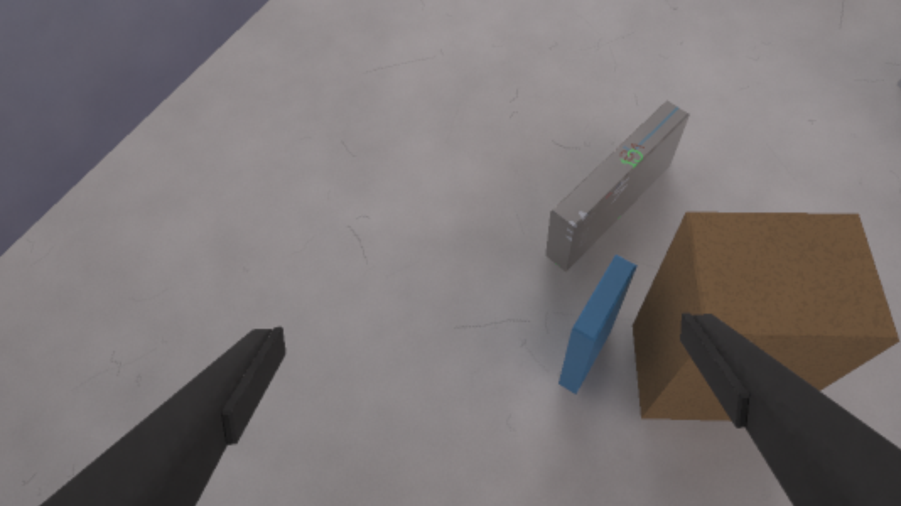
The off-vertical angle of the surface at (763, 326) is 88 deg.
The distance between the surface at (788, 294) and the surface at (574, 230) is 0.09 m.
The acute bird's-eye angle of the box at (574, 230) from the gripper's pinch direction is 44 deg.
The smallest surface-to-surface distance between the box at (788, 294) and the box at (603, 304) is 0.01 m.
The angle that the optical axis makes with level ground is 63 deg.
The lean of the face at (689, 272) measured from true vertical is 2 deg.
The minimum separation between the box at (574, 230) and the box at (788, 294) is 0.04 m.
